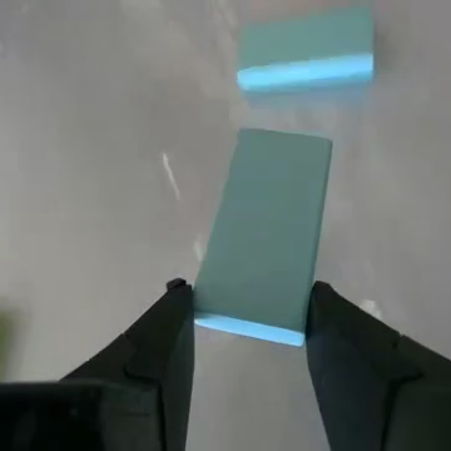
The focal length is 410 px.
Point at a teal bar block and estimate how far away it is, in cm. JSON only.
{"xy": [262, 232], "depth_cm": 11.0}
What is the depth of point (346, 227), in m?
0.156
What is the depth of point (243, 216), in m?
0.113
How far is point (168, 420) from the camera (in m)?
0.069
